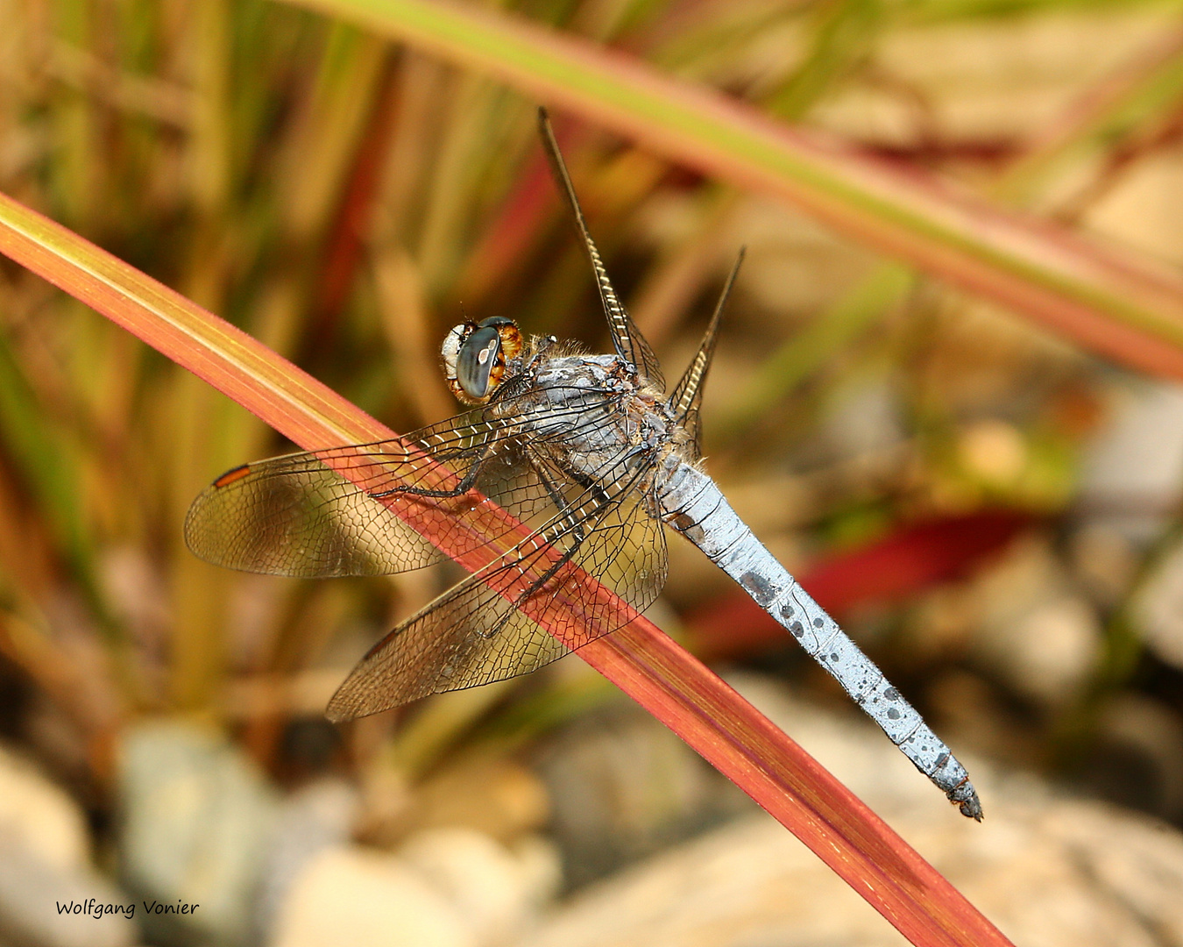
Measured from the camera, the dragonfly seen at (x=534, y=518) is 78mm away.
